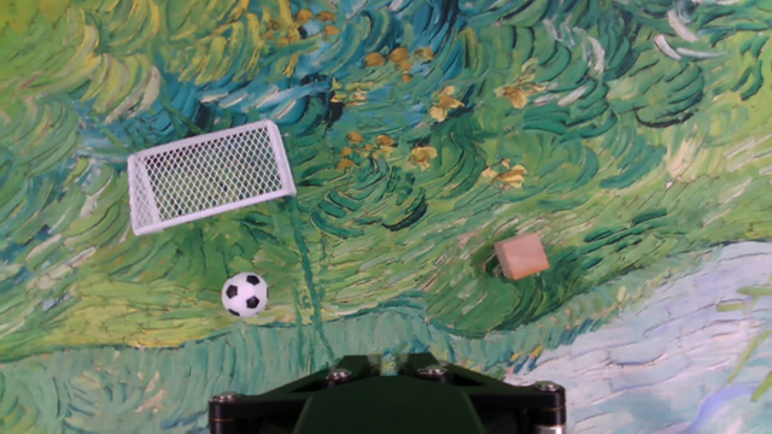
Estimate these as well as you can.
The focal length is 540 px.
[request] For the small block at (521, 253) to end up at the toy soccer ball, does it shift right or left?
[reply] Left
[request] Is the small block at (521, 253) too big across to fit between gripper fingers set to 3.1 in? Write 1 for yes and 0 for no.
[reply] 0
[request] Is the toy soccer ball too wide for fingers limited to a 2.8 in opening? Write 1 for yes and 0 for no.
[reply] 0
